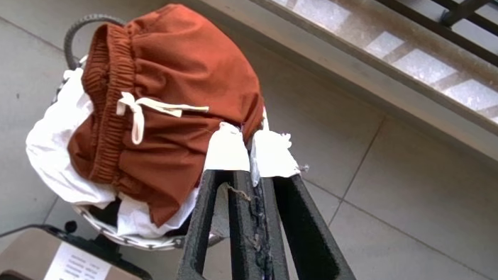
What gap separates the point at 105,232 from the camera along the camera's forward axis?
74.5 centimetres

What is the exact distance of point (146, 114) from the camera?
65.1cm

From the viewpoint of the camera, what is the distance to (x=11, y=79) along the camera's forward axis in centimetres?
111.2

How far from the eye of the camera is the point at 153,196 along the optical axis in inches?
27.64

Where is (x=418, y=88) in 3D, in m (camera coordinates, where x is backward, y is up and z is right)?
(-0.939, 0.100, 0.333)

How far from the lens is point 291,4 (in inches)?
35.14

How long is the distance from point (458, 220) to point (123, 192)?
861mm

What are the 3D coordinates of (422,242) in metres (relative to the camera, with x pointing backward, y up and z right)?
(-1.166, -0.255, 0.429)

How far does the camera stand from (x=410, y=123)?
3.874 feet

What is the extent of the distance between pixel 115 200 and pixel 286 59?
2.025 feet

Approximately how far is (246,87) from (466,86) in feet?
1.503

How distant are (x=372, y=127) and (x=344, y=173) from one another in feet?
0.445

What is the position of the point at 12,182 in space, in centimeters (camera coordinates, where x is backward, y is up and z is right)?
(-107.8, -10.4, -58.2)

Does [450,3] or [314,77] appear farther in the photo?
[314,77]

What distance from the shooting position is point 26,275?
0.815 meters

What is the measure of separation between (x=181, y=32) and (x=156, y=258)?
0.609 m

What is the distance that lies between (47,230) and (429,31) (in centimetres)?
81.7

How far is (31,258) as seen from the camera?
819 millimetres

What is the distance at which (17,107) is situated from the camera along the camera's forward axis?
43.48 inches

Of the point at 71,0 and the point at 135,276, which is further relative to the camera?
the point at 71,0
